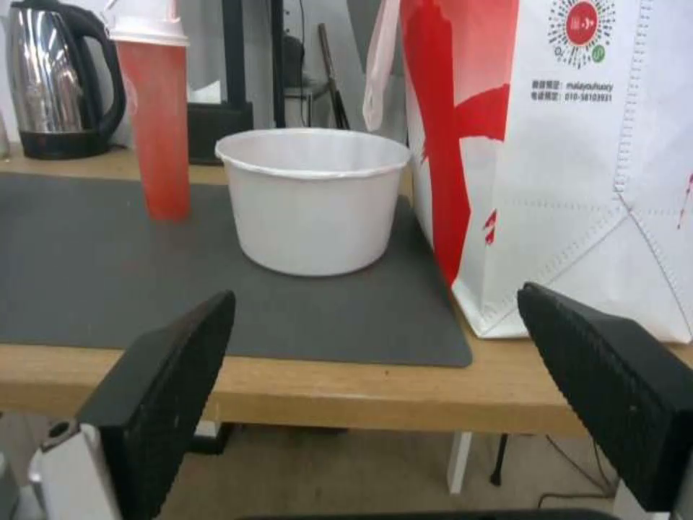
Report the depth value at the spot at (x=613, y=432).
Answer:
8.5 centimeters, roughly.
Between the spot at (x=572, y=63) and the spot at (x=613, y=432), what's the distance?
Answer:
Approximately 23.6 centimeters.
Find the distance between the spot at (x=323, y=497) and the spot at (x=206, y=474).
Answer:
~38.9 centimeters
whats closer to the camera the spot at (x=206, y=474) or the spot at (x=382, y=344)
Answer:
The spot at (x=382, y=344).
